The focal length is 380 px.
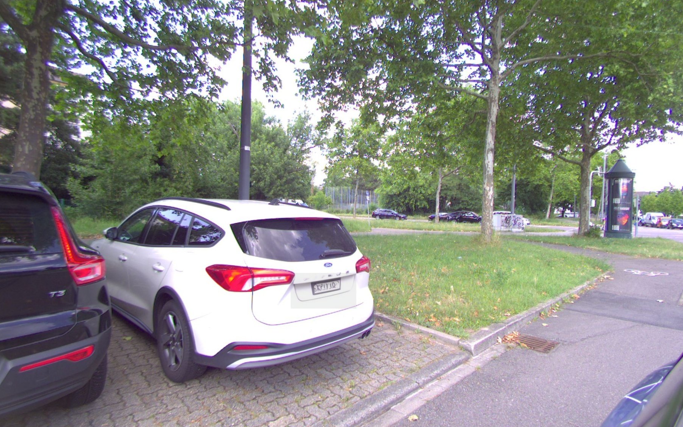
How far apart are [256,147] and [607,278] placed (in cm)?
2129

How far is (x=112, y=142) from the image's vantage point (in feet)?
44.7

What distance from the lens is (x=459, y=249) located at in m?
11.8

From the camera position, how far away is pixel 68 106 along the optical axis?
38.3 feet

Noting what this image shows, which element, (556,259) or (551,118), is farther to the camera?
(551,118)

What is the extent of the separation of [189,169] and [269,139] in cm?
756

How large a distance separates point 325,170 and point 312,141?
756 inches

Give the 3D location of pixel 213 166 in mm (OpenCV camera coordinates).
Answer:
(-8853, -3097, 25820)

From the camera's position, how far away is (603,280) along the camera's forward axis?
8.37 m

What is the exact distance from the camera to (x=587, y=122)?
21205 millimetres

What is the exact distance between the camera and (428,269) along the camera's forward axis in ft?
25.6

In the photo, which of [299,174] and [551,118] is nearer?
[551,118]

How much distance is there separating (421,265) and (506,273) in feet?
5.67

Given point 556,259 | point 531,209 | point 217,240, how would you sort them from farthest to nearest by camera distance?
point 531,209 → point 556,259 → point 217,240

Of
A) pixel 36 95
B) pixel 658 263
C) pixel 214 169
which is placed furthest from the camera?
pixel 214 169

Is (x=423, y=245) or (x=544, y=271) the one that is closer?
(x=544, y=271)

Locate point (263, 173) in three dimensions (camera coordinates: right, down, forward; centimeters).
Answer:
(-511, -253, 2454)

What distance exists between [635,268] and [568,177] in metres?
50.4

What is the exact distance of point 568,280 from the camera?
7.63m

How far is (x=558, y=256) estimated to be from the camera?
10.8 metres

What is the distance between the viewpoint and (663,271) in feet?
31.0

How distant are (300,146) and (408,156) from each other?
13.2 m

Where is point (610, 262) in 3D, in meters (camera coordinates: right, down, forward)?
(7.55, 1.32, 10.76)
